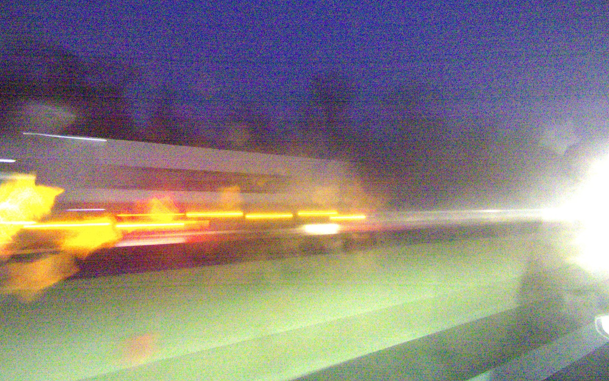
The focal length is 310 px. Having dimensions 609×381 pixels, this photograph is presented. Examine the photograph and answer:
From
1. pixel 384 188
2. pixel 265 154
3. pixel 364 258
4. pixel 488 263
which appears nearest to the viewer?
pixel 364 258

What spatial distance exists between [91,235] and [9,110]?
23.7 metres

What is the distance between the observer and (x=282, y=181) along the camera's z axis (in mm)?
16493

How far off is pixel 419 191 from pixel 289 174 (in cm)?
4260

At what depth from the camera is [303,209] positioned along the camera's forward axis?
1710 centimetres

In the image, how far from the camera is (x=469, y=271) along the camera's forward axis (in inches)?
162

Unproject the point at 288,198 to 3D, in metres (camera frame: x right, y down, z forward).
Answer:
(-0.84, 0.41, 16.68)

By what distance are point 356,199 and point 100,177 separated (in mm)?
13065

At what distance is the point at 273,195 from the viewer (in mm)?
16255

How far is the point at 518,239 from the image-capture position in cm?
489

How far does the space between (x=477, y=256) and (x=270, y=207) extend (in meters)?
12.6

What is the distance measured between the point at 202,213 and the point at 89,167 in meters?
4.69

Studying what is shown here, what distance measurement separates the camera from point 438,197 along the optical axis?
54284 mm

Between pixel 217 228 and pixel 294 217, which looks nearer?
pixel 217 228

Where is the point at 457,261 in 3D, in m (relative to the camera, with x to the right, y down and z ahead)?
(1.99, 0.89, 4.06)

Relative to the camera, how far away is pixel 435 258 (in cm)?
384

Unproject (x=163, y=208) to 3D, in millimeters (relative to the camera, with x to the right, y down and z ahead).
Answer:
(-6067, 745, 13536)

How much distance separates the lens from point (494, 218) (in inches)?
277

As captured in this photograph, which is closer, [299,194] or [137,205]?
[137,205]

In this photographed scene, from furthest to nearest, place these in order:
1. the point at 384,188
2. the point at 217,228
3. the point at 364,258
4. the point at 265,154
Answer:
the point at 384,188 > the point at 265,154 > the point at 217,228 > the point at 364,258

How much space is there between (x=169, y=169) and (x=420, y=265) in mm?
12548

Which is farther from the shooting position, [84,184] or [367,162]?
[367,162]

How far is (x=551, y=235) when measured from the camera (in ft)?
18.1
